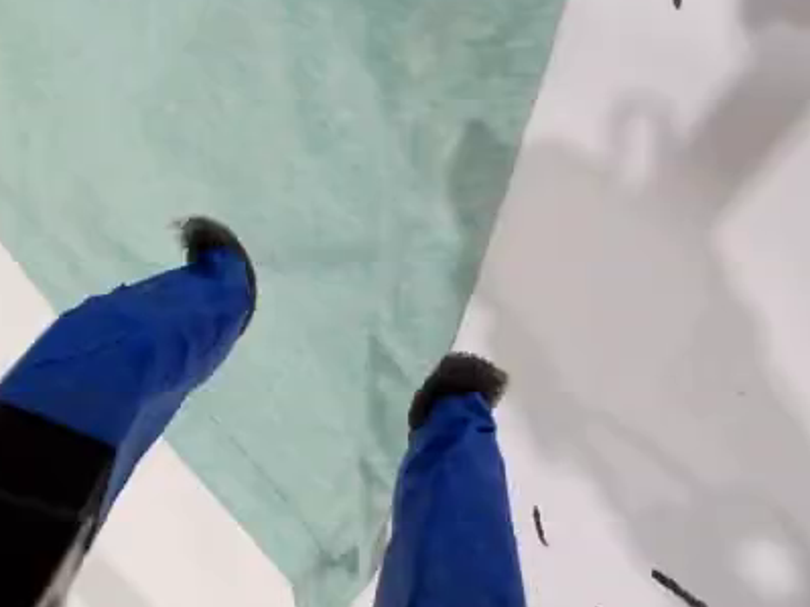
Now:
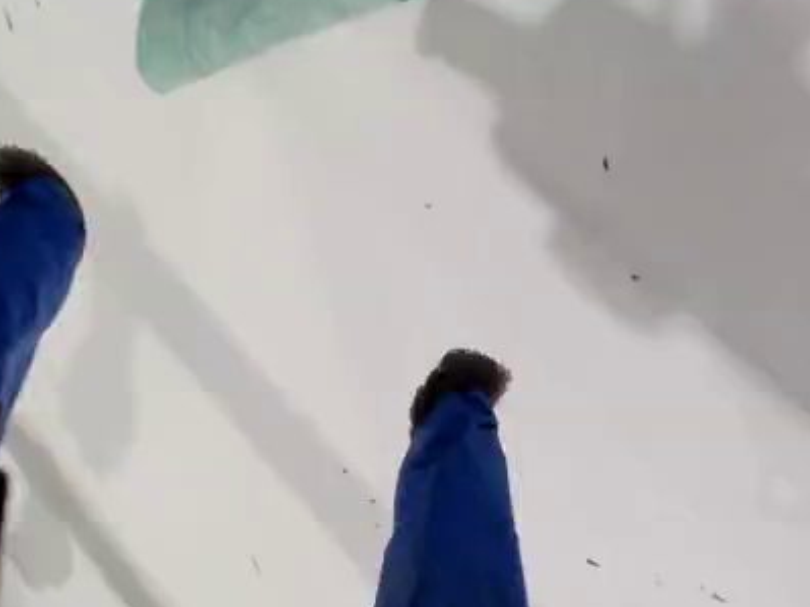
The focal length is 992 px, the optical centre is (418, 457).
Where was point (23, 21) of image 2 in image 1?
out of view
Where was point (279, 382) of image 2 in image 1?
[135, 578]
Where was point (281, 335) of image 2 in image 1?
[134, 539]
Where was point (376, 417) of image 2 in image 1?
[211, 600]
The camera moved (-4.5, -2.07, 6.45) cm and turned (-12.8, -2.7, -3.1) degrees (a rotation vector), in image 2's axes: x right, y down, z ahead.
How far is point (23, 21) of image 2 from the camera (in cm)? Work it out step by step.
Same point in image 1: out of view, so can't triangulate
Estimated depth ~ 33.8 cm
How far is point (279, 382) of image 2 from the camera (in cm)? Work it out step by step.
Same point in image 1: (135, 578)
Lens distortion: small
Without the rotation = (135, 578) rotated by (12.8, 2.7, 3.1) degrees = (185, 341)
Disparity in x = 185 - 279 = -94 px
Pixels from centre = 185 - 418 = -233 px
Depth = (focal length * move right - pixels from centre * move ahead) / disparity = (992 * (-4.5) - (-233) * 6.45) / (-94) = (-4464 - (-1502.85)) / (-94) = -2961.15 / (-94) = 31.5 cm
